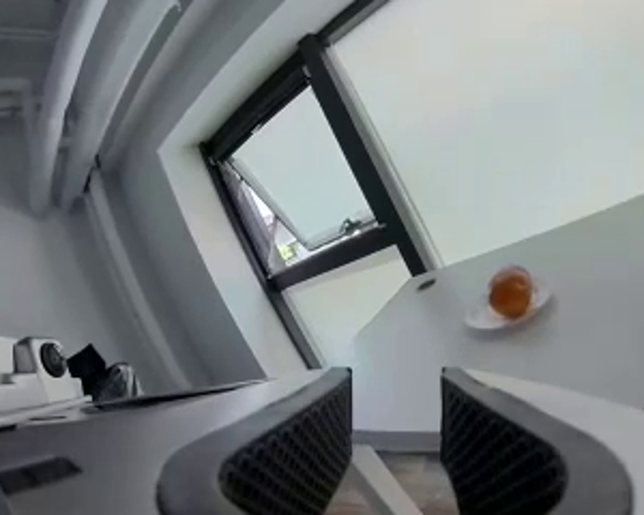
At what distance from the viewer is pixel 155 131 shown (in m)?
1.584

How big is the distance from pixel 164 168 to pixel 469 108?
1.494m

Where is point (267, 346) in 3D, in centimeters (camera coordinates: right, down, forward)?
(-29.3, 47.0, 174.3)

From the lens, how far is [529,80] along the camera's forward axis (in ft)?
2.714

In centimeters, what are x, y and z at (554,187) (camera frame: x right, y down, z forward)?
(79.2, -22.1, 90.9)

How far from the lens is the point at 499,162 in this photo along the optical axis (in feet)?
3.265

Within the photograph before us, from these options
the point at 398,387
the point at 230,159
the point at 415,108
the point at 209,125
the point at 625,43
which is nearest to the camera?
the point at 398,387

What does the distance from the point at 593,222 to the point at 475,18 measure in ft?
2.721

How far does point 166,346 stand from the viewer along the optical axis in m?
1.980

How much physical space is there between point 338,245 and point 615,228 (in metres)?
1.104

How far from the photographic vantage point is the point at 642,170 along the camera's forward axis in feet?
2.314

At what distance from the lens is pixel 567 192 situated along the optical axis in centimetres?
88.7

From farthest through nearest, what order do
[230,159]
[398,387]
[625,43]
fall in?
1. [230,159]
2. [625,43]
3. [398,387]

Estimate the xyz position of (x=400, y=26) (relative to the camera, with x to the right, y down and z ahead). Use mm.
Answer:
(270, -877, 1015)

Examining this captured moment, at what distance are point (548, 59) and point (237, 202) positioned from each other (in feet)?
5.389

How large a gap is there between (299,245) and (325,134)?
0.787 m

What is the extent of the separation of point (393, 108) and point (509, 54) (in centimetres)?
48.5

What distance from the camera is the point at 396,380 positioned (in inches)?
18.68

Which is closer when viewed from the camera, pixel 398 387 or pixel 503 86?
pixel 398 387

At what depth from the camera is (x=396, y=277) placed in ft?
4.565

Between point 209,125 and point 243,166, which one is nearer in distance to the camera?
point 209,125

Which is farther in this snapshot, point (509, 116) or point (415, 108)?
point (415, 108)

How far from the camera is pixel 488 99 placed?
0.935 metres
